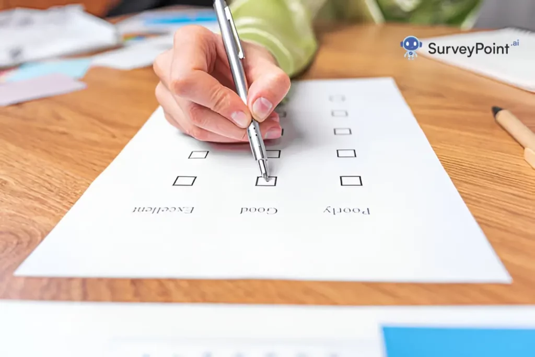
- depth order the pen clip near 234,32 vs the white document near 285,220 - farther: the pen clip
